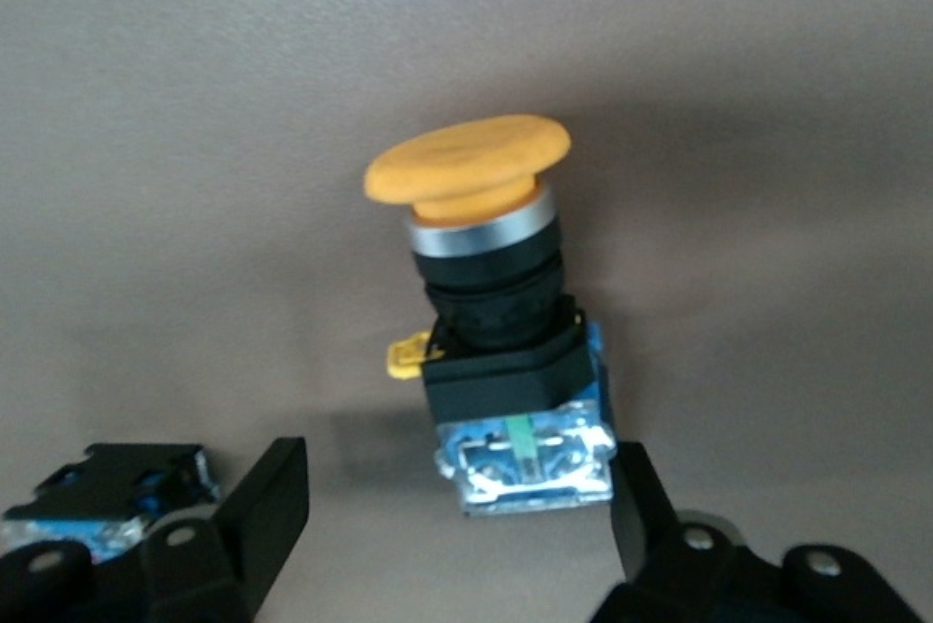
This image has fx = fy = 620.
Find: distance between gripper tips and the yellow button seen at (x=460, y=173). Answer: 9.2 centimetres
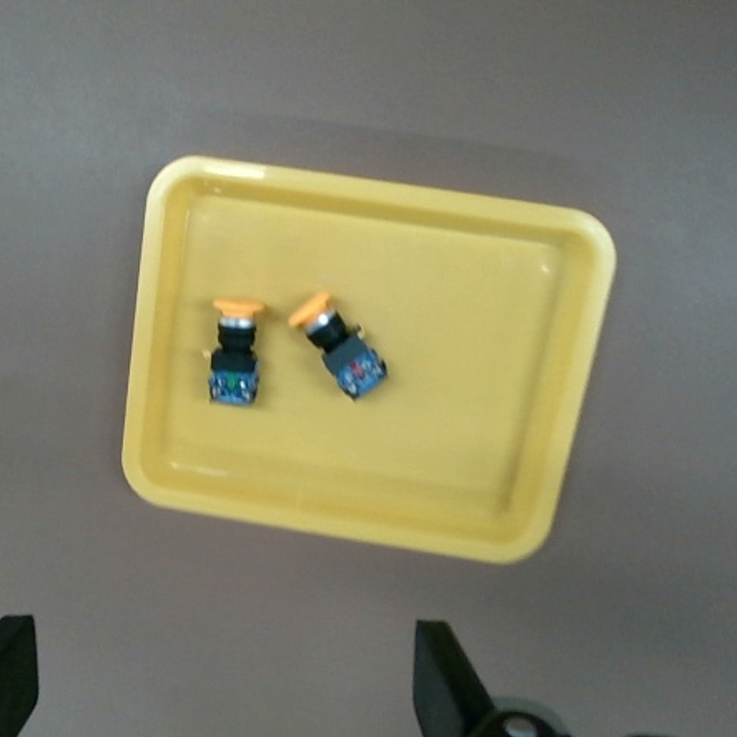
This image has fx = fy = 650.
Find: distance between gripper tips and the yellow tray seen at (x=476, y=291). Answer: 38.3 centimetres
